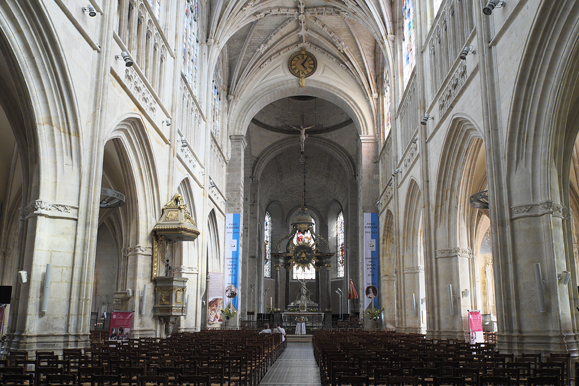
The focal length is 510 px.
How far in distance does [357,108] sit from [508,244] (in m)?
20.9

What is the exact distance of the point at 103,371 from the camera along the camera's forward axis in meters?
6.39

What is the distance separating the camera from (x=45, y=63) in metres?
10.4

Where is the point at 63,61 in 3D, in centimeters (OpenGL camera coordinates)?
(-467, 272, -1055)

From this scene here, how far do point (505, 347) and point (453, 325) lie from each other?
4.92m

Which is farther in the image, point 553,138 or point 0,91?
point 0,91

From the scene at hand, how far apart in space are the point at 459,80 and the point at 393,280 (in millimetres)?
14540

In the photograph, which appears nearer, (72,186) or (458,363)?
(458,363)

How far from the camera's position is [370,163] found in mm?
30031

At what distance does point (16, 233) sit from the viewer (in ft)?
64.1

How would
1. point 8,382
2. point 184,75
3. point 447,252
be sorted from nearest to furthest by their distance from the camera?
point 8,382
point 447,252
point 184,75

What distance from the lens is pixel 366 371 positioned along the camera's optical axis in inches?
252

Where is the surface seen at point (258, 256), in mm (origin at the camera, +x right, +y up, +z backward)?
(-2583, -5306, -42406)

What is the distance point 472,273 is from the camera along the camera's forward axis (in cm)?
1619

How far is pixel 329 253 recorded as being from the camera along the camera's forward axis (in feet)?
131

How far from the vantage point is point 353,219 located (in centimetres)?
3903

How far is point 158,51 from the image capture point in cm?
1722

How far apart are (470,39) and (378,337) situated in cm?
890

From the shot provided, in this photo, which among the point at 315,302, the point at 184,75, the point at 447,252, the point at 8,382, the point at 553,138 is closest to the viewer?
the point at 8,382

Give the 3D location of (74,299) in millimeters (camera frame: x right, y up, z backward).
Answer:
(-4457, -2211, -10570)

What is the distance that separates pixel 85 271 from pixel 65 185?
187 centimetres

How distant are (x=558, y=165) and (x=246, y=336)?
9.81m

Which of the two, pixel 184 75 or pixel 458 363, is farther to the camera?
pixel 184 75
